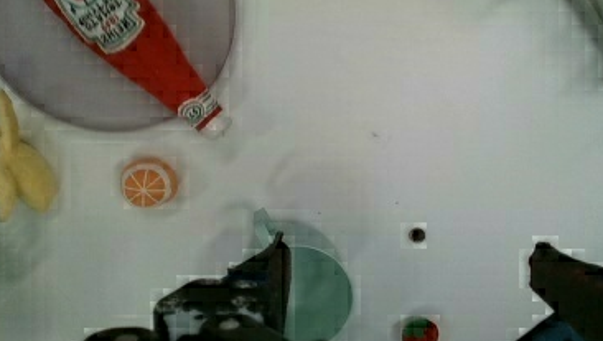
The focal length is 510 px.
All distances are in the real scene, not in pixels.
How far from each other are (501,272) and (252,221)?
9.98 inches

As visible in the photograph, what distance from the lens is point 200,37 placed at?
0.445 m

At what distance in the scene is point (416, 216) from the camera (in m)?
0.512

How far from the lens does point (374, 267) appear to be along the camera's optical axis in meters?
0.513

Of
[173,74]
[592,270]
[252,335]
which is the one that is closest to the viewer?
[252,335]

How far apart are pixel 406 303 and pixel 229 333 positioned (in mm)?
441

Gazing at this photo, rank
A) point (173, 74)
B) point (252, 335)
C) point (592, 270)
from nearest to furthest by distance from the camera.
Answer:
point (252, 335) → point (592, 270) → point (173, 74)

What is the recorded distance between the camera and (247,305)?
0.110 m

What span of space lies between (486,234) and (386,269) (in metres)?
0.107

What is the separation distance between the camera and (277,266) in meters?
0.137

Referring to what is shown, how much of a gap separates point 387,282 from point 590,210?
215mm

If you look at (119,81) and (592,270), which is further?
(119,81)

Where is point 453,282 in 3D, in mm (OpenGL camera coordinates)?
(152, -112, -508)

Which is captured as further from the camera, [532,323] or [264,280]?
[532,323]

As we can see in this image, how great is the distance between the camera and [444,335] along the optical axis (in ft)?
1.647

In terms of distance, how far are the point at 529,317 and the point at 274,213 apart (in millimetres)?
270

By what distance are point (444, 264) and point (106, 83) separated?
14.30 inches

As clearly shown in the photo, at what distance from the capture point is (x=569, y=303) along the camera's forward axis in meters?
0.143

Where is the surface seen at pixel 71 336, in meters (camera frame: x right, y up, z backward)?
(-0.226, -0.163, -0.507)

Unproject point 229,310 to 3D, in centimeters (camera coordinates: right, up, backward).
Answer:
(-1.5, -2.9, -10.7)

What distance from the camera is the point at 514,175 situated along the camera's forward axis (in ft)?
1.671

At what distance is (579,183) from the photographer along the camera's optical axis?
50.9cm

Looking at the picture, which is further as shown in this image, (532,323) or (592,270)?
(532,323)
